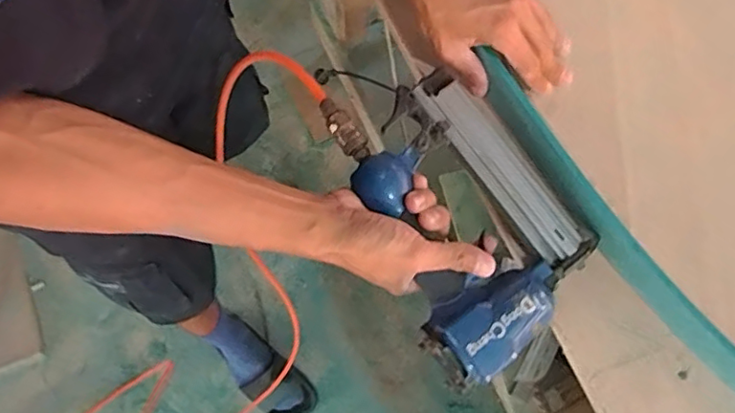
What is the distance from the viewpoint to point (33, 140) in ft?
1.210

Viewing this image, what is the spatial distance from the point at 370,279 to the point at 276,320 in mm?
841

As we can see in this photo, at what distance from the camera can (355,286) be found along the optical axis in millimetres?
1277

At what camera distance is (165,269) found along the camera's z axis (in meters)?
0.705

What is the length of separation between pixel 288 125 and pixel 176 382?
0.624 meters

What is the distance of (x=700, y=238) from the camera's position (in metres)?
0.500

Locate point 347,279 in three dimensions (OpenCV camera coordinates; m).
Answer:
(-0.043, 0.160, 1.280)

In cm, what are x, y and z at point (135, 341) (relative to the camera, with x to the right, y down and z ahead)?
(-49.3, 28.7, 124.6)

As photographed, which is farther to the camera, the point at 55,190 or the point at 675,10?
the point at 675,10

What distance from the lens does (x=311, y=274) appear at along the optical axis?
4.197 ft

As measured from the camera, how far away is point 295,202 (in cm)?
43.7

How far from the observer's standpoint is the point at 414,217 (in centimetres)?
46.6

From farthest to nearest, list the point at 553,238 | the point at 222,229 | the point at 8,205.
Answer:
the point at 553,238, the point at 222,229, the point at 8,205

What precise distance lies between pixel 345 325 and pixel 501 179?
82.2cm

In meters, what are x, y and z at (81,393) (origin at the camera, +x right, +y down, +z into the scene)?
(-0.597, 0.391, 1.227)

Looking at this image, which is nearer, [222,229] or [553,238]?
[222,229]

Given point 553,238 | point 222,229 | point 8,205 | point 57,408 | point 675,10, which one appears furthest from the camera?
point 57,408

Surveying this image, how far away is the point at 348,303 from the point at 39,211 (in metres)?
0.933

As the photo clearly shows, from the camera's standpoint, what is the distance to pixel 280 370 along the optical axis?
3.887 ft

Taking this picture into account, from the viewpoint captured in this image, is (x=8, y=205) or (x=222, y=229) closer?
(x=8, y=205)

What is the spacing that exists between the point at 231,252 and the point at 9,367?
1.687 feet

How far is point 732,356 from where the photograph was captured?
442 millimetres

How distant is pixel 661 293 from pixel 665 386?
7.9cm
